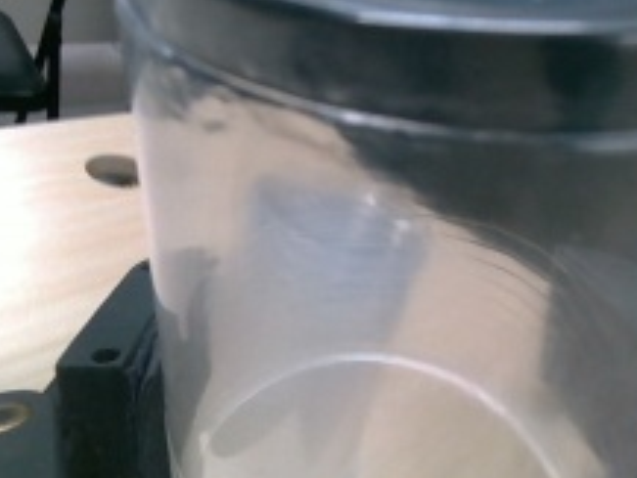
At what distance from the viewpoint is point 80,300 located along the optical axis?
37.1cm

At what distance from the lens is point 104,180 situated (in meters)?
0.483

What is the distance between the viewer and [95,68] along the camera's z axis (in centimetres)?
185.5

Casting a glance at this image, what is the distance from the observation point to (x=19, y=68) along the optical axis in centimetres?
111.8

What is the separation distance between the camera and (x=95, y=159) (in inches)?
19.78

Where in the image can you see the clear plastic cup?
(459, 341)

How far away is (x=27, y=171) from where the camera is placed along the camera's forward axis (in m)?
0.462

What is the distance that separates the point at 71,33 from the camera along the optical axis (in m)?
1.757
